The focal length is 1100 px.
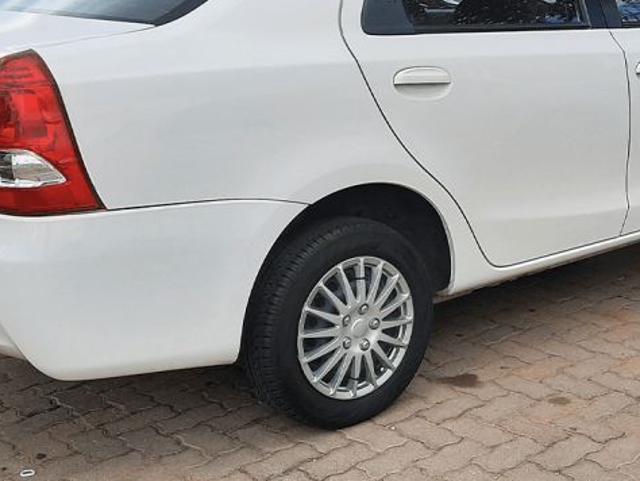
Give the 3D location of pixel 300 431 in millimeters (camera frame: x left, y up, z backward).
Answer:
(62, -614, -3569)

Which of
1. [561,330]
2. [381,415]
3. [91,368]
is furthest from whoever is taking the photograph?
[561,330]

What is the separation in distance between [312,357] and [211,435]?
1.53 feet

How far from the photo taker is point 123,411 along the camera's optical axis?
3771 mm

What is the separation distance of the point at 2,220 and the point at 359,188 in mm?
1098

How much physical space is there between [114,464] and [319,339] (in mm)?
729

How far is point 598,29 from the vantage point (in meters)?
3.99

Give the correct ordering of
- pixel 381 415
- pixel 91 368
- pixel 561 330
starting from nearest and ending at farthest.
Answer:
pixel 91 368, pixel 381 415, pixel 561 330

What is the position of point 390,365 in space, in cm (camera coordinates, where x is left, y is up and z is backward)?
(-23, -40, -358)

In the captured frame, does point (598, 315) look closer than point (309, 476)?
No

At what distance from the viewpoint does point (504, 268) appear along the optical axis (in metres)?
3.84

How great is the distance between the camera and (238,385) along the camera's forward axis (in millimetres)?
3940

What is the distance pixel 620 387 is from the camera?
12.5 feet

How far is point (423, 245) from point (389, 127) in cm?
51

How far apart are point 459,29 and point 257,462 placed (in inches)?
60.9

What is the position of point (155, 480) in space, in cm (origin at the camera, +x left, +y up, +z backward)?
(48, -71, -330)

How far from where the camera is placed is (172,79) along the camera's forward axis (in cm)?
299

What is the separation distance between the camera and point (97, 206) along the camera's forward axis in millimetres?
2911

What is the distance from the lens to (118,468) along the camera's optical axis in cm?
338

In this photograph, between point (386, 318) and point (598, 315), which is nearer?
point (386, 318)

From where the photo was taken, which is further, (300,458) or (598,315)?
(598,315)

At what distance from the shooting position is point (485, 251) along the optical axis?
3.76 meters

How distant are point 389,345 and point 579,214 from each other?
952mm
